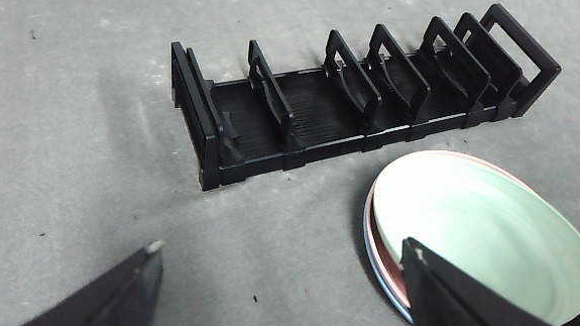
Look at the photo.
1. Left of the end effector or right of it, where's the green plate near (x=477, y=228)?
I'd say right.
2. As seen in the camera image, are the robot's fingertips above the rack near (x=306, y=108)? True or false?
False.
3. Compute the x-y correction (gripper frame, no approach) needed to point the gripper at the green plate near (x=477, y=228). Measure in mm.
Move the gripper 189 millimetres right and 163 millimetres down.
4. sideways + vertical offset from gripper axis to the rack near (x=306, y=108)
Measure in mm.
In the end effector's frame, pointing the fingers straight at the rack near (x=306, y=108) calls for a shift of 24 millimetres right and 67 millimetres down.
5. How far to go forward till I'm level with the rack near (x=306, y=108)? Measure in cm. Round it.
Approx. 38 centimetres.
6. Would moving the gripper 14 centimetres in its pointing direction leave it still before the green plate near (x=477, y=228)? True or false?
True
